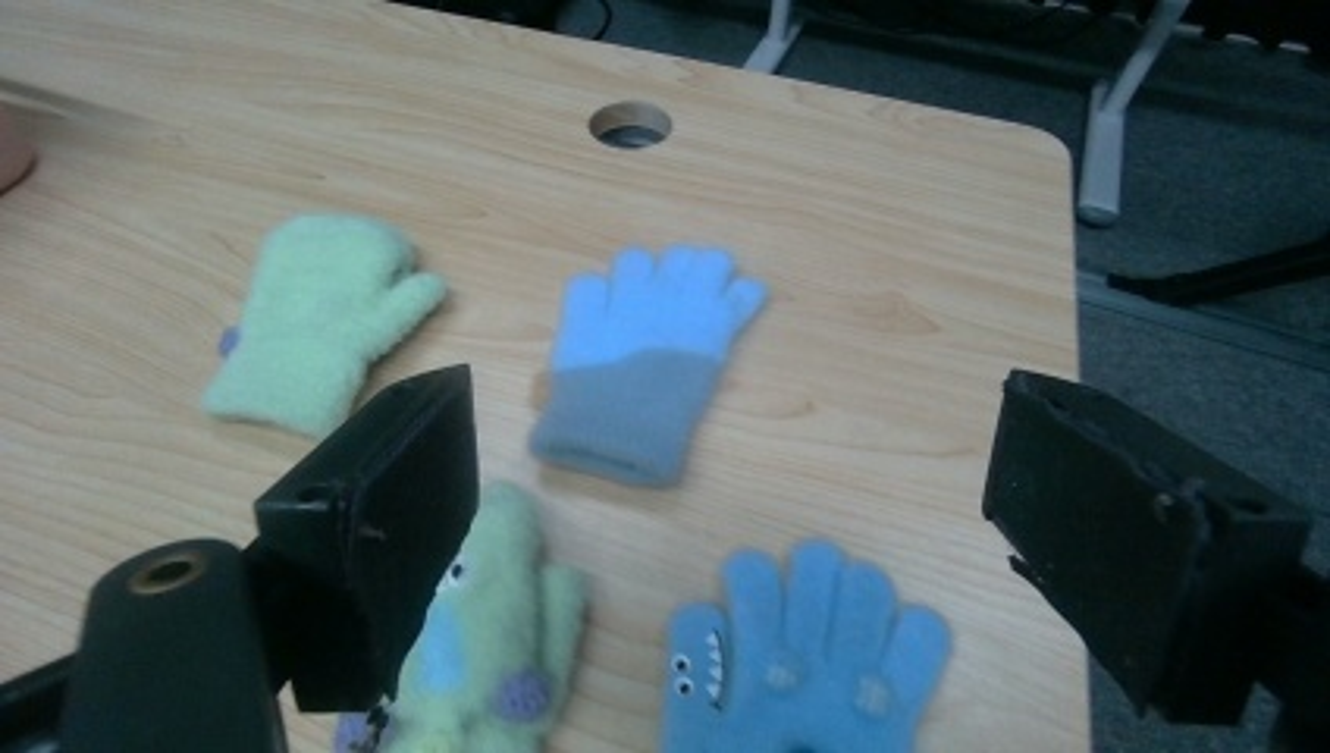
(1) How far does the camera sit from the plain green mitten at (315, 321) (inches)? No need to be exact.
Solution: ~11 in
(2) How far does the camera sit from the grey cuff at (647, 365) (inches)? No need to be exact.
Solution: ~11 in
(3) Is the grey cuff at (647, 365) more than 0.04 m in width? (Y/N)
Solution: Y
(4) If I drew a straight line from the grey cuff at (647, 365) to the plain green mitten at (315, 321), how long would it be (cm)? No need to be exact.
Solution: ~14 cm
